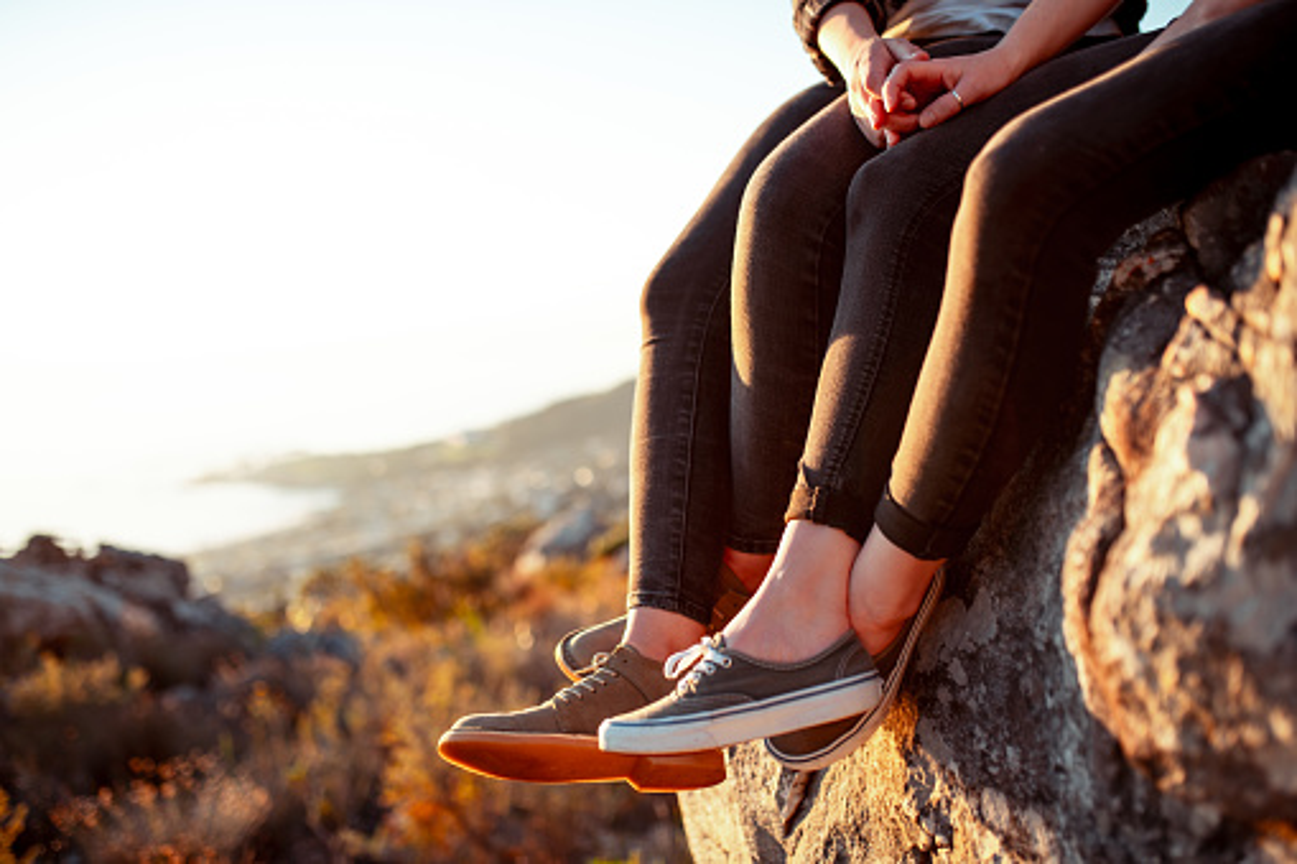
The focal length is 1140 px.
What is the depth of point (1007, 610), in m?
0.98
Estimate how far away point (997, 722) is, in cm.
95.9
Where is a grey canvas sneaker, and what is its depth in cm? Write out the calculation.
Location: (745, 699)
Edge pixels: (600, 730), (875, 671)
Span in the image = √((875 − 600)² + (730 − 671)²) = 281 px
True span ≈ 24.7 cm
Depth = focal length × true span / span in the image = 1140 × 24.7 / 281 = 100.2 cm
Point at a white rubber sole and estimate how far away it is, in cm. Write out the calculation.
Location: (742, 720)
Edge pixels: (600, 745), (880, 694)
Span in the image = √((880 − 600)² + (745 − 694)²) = 285 px
True span ≈ 24.9 cm
Depth = focal length × true span / span in the image = 1140 × 24.9 / 285 = 99.6 cm
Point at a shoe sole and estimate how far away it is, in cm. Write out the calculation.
Location: (577, 760)
Edge pixels: (437, 748), (724, 776)
Span in the image = √((724 − 437)² + (776 − 748)²) = 288 px
True span ≈ 28.0 cm
Depth = focal length × true span / span in the image = 1140 × 28.0 / 288 = 110.8 cm
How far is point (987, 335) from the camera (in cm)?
90.2
